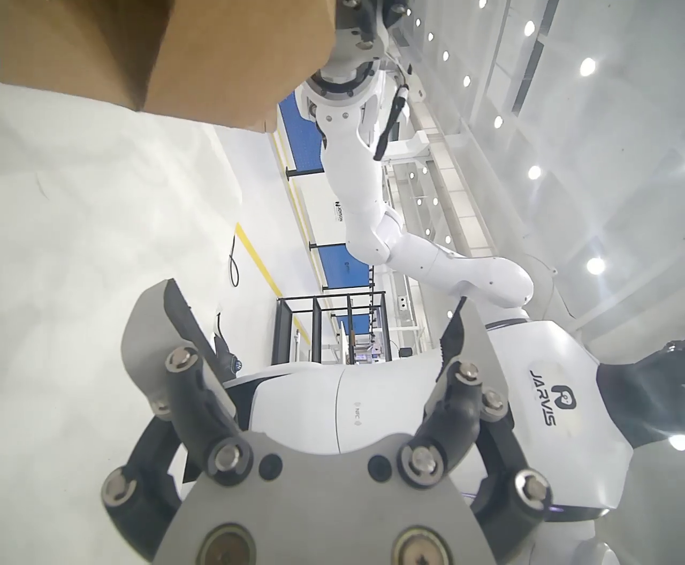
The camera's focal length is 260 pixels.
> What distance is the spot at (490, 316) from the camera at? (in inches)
~19.4 inches
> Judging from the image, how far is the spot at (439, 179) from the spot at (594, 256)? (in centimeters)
~348.1 centimeters
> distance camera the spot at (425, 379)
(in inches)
~17.3 inches
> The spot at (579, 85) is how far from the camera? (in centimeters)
~301.3 centimeters
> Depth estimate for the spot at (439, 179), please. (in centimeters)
~585.2 centimeters
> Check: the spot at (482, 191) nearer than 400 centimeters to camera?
no
